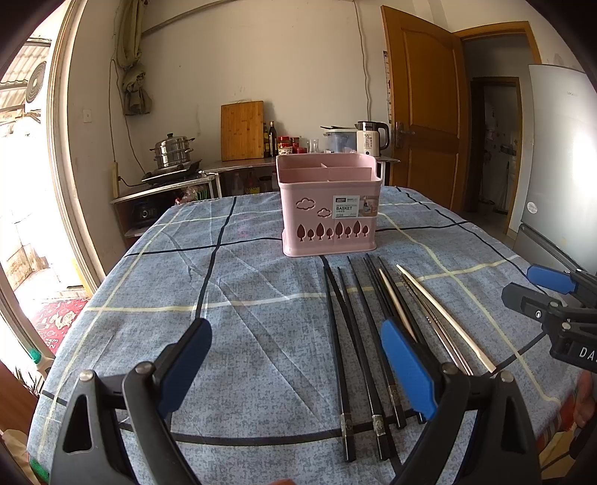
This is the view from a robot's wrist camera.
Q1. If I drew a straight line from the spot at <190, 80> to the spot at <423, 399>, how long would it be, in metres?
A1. Roughly 1.955 m.

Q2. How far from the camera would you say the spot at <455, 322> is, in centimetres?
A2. Roughly 19.6 cm.

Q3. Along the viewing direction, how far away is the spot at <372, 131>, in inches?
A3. Roughly 45.8 in.

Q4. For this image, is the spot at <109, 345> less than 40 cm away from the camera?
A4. Yes.

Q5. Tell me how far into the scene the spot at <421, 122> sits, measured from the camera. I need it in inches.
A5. Roughly 48.5 in.

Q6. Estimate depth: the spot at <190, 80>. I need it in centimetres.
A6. Roughly 119.4 cm.

